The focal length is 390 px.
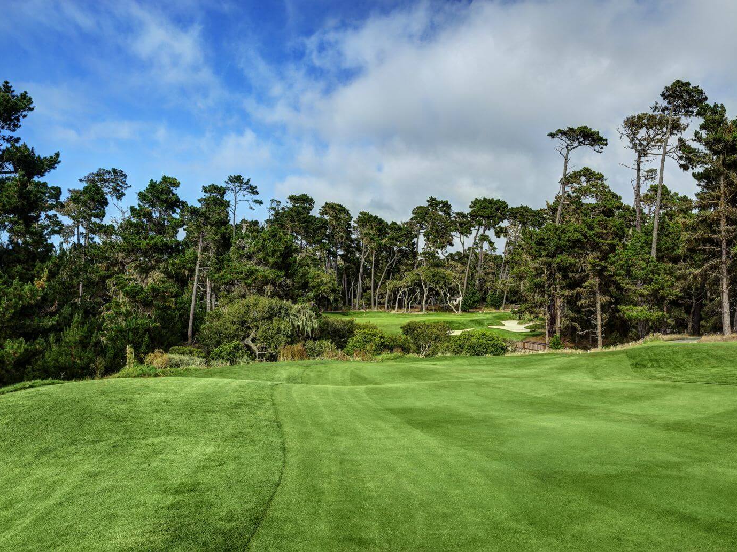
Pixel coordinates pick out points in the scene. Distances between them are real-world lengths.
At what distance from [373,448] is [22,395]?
7.83 meters

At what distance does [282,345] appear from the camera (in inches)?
1098

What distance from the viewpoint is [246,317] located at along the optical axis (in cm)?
2859

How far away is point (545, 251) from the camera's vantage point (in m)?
34.3

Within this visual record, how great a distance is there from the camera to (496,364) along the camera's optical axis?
20.3 meters

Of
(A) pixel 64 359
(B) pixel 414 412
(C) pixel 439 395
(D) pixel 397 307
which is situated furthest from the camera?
(D) pixel 397 307

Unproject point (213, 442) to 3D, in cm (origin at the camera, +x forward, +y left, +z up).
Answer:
(642, 252, -272)

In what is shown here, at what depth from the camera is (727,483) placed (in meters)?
4.64

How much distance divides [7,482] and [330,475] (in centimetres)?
414

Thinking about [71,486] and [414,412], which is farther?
[414,412]

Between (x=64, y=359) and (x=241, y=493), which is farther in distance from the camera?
(x=64, y=359)

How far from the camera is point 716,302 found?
34.0m

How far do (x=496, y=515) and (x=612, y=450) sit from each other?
339cm

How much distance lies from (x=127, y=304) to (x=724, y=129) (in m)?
45.0

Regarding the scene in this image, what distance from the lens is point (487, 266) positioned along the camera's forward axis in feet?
259

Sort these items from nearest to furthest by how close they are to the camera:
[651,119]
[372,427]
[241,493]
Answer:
[241,493], [372,427], [651,119]

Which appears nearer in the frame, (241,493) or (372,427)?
(241,493)

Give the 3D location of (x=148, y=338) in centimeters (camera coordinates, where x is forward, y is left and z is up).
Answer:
(2625, 1455, -416)

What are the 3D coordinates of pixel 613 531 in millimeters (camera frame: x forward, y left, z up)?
(3661, -2329, -2435)

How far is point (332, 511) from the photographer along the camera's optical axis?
414 cm

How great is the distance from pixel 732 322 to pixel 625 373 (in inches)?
1453

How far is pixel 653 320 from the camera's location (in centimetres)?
2964

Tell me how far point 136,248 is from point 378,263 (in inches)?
2083
